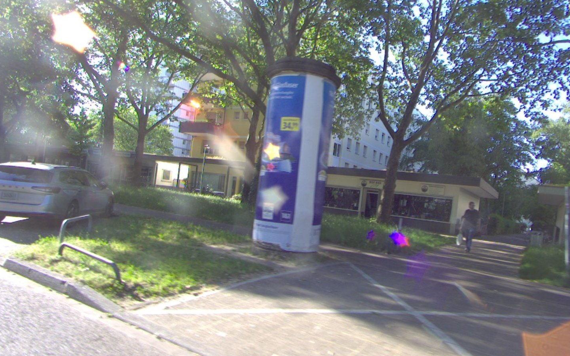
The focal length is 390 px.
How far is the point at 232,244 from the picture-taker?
31.1 feet

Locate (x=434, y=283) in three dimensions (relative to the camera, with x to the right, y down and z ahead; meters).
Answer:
(2.87, 1.95, 7.21)

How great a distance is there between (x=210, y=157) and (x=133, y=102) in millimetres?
10460

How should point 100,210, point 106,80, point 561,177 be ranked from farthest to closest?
point 561,177, point 106,80, point 100,210

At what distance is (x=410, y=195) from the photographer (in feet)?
88.7

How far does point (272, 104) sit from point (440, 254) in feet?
24.2

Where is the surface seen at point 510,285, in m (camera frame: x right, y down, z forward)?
(4.62, 2.11, 7.55)

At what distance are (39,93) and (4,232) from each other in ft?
83.2

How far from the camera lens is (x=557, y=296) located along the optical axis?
22.8 feet

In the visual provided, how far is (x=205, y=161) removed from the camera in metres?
33.5

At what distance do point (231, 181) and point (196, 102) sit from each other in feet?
26.6

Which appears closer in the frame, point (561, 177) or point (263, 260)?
point (263, 260)

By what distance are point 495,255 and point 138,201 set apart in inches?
596

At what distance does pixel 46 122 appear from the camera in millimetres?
35020

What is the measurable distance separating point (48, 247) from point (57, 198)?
2980 mm

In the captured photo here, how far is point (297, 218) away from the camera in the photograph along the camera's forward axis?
8.00 metres

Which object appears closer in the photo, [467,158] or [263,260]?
[263,260]

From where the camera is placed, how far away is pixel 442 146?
37.4 metres

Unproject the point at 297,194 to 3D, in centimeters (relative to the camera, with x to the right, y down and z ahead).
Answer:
(28, 34, 806)

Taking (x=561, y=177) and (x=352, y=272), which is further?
(x=561, y=177)

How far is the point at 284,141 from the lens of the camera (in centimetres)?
813

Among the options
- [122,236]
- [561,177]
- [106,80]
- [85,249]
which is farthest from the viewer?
[561,177]

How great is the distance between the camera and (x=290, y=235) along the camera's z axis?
8.03 m
